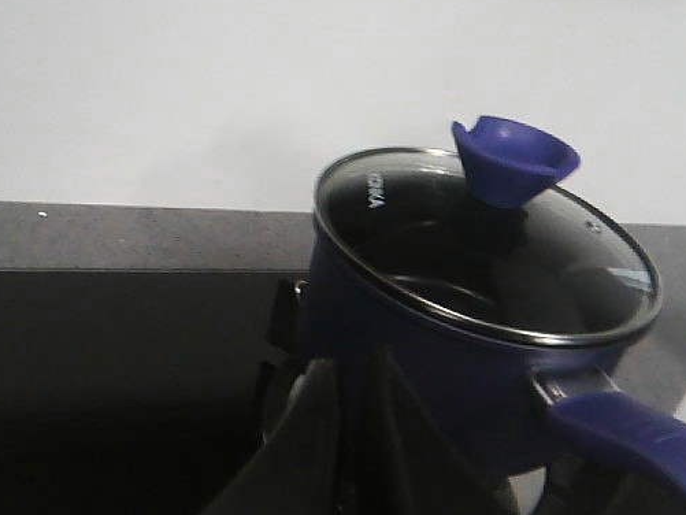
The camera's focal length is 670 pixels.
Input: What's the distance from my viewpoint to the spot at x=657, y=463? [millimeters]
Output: 213 millimeters.
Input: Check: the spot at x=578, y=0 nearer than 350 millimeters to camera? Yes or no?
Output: No.
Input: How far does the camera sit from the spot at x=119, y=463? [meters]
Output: 0.359 meters.
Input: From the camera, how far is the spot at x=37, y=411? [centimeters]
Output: 37.6 centimeters.
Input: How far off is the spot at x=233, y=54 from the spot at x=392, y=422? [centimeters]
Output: 46.9 centimeters.
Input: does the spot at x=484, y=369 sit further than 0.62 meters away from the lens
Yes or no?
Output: No.
